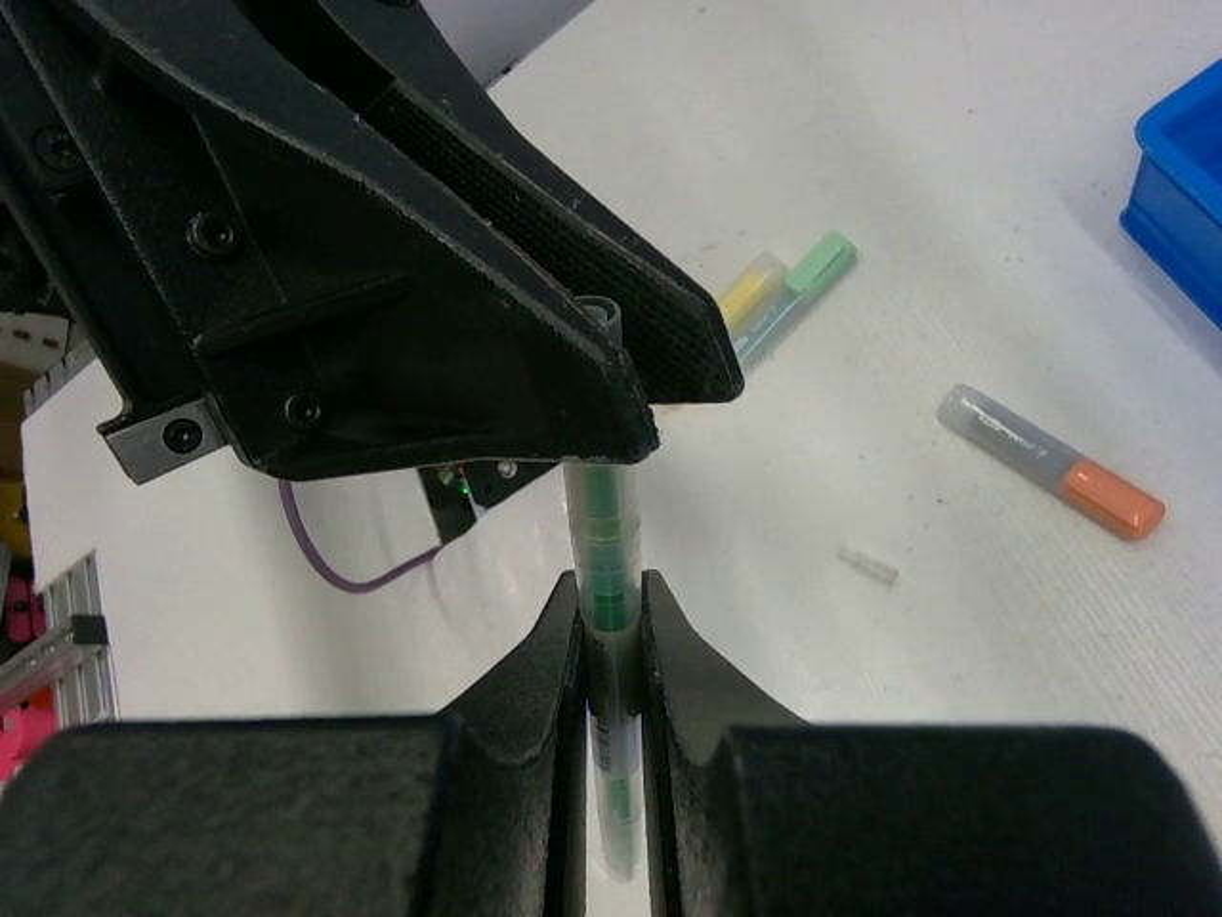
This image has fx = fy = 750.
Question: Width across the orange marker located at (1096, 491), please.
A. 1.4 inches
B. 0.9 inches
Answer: B.

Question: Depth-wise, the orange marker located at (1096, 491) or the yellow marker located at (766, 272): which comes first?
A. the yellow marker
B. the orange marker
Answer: B.

